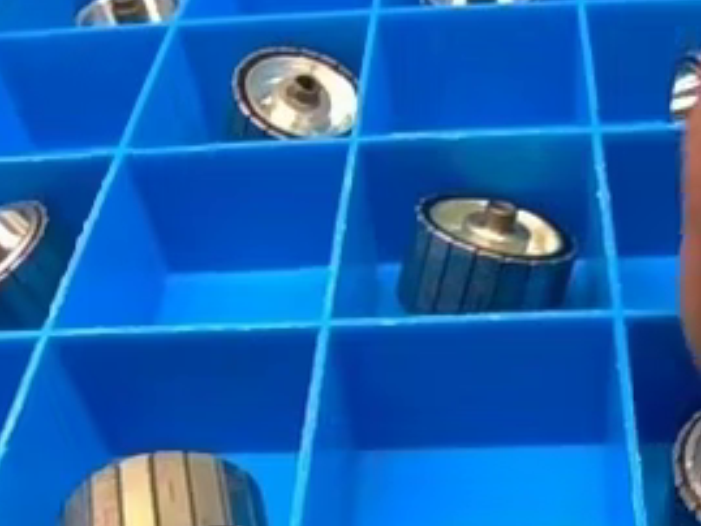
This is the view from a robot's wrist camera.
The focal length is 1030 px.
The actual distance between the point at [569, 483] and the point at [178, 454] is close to 0.08 m.
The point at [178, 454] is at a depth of 0.17 m.
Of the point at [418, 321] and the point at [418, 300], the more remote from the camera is the point at [418, 300].
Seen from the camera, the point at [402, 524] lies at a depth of 0.19 m.
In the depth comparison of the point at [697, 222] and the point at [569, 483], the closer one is the point at [697, 222].
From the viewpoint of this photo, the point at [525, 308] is 0.21 m away.
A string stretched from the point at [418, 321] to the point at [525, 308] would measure 0.03 m.
